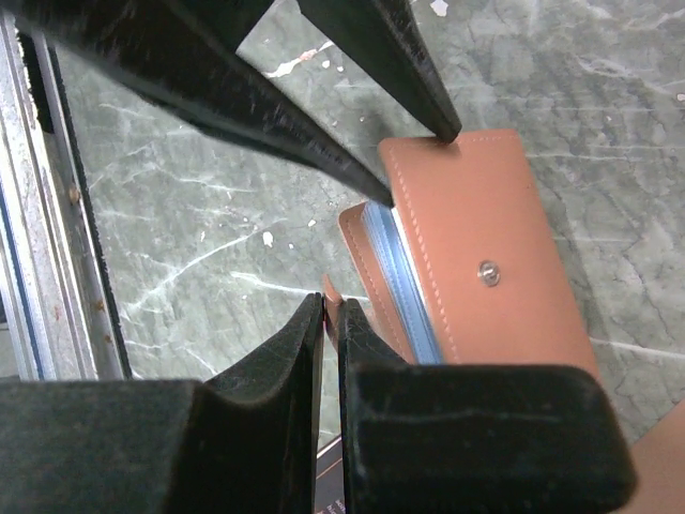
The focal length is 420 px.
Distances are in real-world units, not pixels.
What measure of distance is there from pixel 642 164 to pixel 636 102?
0.024 metres

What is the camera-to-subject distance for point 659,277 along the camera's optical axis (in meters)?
0.163

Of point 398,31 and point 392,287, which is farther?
point 392,287

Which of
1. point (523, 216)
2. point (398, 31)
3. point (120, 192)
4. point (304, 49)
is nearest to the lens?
point (398, 31)

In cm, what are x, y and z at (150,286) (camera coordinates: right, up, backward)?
(-13.0, -2.1, -27.2)

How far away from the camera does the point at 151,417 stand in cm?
3.2

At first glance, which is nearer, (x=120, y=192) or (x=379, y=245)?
(x=379, y=245)

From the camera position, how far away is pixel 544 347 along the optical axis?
147 millimetres

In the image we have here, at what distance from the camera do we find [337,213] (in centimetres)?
21.6

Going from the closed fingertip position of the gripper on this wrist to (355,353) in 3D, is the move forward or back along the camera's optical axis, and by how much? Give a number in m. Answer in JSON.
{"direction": "back", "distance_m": 0.057}

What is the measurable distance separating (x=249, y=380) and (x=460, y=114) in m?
0.157

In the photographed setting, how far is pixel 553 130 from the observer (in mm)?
175

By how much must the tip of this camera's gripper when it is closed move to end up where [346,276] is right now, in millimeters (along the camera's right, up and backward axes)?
(1, 5, -67)

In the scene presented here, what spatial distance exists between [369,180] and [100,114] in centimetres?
24.1

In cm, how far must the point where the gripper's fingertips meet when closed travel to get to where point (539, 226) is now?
8.1

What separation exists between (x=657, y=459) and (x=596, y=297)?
62 millimetres

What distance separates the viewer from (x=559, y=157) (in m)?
0.175

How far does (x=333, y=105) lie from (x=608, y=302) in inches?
6.09

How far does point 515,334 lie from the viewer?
0.143 metres

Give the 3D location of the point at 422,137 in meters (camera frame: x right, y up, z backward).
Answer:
(0.025, 0.040, -0.145)

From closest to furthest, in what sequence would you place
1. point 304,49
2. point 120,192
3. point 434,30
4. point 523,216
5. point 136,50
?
point 136,50
point 523,216
point 434,30
point 304,49
point 120,192

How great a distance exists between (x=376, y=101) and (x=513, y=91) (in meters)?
0.063

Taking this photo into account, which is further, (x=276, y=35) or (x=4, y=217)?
(x=4, y=217)

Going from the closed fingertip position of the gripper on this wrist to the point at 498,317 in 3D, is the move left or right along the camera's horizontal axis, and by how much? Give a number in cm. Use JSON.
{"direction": "right", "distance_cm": 5.3}

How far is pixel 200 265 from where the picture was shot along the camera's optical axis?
0.254 m

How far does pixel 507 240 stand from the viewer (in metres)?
0.150

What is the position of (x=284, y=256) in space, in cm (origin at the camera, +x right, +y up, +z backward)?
(-3.6, -0.1, -23.0)
